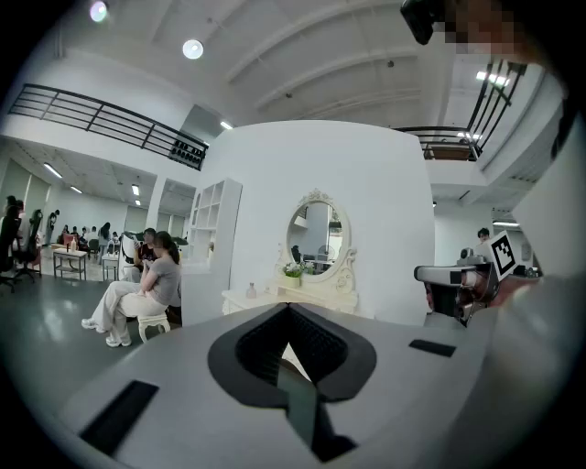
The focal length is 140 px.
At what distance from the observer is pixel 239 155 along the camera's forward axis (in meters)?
1.997

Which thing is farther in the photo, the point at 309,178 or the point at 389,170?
the point at 309,178

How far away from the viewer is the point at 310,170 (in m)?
1.175

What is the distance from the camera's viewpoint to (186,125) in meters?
3.050

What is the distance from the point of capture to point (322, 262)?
1015 mm

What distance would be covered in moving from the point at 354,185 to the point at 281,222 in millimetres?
699

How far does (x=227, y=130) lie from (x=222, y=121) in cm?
210.4

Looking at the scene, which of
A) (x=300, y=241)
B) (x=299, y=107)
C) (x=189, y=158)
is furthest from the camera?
(x=299, y=107)

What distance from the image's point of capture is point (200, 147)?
322.5cm

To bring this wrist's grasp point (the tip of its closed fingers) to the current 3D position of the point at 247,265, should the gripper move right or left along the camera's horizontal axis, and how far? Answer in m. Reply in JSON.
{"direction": "left", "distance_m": 0.489}

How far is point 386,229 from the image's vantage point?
0.797m

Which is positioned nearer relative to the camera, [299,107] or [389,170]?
[389,170]

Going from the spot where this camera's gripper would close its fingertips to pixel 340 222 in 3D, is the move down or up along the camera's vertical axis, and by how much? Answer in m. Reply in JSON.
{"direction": "up", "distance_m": 0.143}

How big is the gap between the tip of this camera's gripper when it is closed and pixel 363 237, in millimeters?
903

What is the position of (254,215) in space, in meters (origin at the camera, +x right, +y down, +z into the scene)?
(-0.418, -0.210, 1.517)

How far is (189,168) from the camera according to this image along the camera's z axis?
2.900 m

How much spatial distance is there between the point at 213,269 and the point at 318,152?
5.512 ft

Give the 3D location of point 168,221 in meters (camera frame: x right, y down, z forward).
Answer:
(-5.130, -0.548, 4.625)

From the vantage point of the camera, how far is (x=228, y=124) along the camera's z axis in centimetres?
392.6

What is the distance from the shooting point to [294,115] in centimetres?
416.8

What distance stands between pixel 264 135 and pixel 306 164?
3.478 feet

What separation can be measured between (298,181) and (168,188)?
4168 mm

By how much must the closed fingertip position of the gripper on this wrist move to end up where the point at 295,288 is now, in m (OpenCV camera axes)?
(0.022, 0.343, 0.866)

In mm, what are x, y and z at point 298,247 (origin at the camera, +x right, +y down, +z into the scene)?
(57, 113, 1154)

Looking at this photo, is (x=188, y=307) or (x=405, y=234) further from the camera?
(x=188, y=307)

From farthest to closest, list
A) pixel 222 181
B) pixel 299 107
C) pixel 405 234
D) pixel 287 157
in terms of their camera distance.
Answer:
pixel 299 107
pixel 222 181
pixel 287 157
pixel 405 234

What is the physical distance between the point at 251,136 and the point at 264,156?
71.2 cm
